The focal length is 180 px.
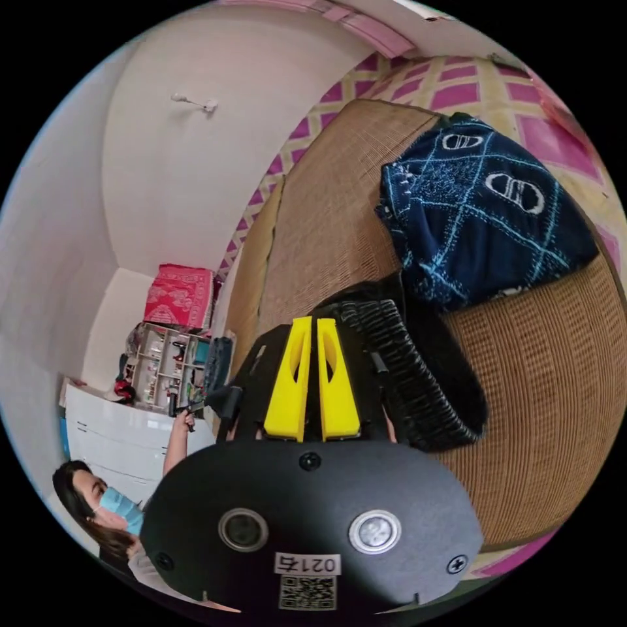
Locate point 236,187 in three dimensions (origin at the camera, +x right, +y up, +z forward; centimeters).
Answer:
(-86.2, 142.4, 161.5)

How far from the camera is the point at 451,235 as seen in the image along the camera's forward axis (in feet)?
0.702

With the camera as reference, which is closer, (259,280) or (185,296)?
(259,280)

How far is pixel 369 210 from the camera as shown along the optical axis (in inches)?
17.84

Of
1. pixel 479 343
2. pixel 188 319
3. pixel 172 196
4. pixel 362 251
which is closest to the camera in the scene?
pixel 479 343

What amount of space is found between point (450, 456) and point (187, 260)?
11.799 ft

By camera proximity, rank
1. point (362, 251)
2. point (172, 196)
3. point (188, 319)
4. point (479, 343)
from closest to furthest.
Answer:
point (479, 343)
point (362, 251)
point (172, 196)
point (188, 319)

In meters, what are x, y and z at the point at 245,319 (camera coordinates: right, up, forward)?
(-0.449, 0.001, 1.127)

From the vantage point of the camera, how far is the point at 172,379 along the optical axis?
258.8 centimetres

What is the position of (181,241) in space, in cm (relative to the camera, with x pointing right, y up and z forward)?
(-201.0, 116.7, 221.1)

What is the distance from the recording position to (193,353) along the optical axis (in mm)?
2962

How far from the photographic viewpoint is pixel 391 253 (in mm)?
365

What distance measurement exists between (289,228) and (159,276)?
302.1 centimetres

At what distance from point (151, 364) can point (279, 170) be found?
137.01 inches

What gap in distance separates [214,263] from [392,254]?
3.124m

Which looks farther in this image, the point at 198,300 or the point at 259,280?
the point at 198,300

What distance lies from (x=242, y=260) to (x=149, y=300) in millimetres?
2072

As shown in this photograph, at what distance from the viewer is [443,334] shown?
0.783 ft

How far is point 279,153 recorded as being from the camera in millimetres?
1302

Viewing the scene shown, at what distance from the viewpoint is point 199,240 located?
2.261m

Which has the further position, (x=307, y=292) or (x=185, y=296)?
(x=185, y=296)

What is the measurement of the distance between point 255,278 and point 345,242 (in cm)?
84.5

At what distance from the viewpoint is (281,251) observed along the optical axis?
0.953 m
